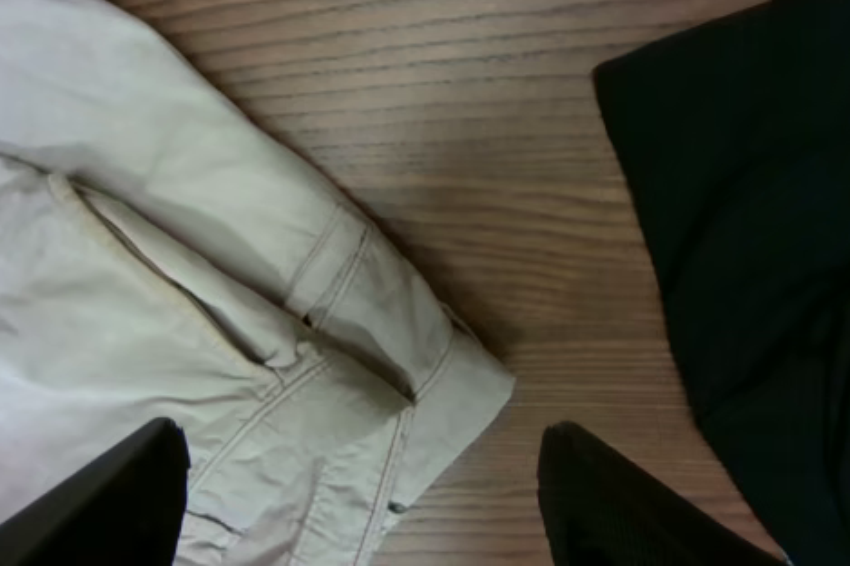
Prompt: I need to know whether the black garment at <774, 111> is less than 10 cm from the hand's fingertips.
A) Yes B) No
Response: B

